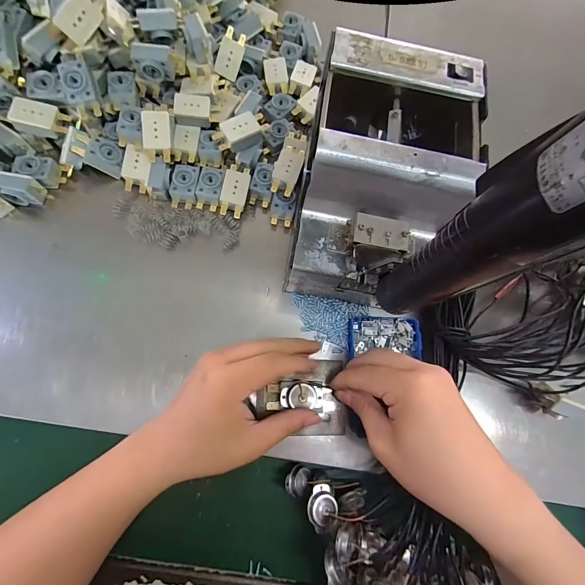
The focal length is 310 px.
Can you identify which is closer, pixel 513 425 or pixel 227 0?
pixel 513 425

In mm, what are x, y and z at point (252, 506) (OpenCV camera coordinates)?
(-38, 204, 292)

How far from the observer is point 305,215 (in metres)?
0.263

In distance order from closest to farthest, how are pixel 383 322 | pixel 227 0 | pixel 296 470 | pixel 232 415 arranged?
1. pixel 232 415
2. pixel 296 470
3. pixel 383 322
4. pixel 227 0

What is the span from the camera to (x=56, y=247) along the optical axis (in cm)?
31.6

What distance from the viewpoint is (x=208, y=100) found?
0.337 meters

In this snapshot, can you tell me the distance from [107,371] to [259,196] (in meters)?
0.236

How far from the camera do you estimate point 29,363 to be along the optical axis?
287 millimetres

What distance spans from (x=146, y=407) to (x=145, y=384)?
0.021 meters

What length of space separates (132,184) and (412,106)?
290 mm

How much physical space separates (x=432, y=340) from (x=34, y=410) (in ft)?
1.229

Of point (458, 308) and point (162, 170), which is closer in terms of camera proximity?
point (458, 308)

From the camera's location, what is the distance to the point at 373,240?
23.6cm

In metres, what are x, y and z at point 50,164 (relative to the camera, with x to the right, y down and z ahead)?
(-0.254, -0.134, 0.321)

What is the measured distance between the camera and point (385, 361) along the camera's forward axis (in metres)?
0.237

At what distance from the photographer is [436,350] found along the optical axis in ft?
0.960

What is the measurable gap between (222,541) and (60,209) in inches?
14.79

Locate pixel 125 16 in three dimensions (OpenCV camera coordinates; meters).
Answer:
(-0.171, -0.282, 0.314)

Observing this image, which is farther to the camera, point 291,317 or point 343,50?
point 291,317

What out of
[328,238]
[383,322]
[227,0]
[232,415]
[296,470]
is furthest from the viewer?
[227,0]

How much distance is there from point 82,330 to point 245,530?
0.245m

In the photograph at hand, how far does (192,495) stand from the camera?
28.8cm

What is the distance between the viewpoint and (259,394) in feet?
0.893
